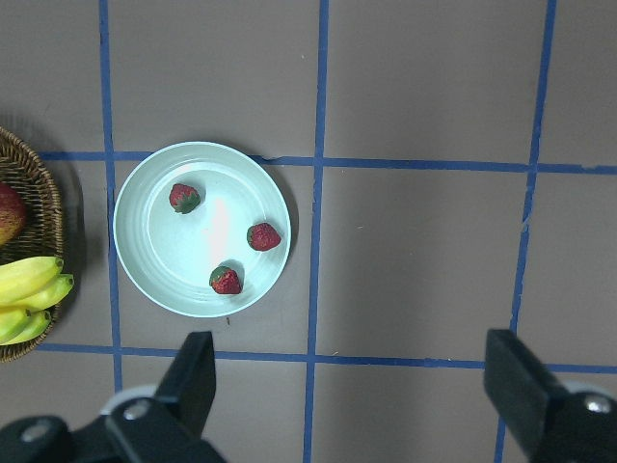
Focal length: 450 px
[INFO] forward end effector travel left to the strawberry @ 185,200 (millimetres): 329
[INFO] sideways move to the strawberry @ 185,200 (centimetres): left by 16
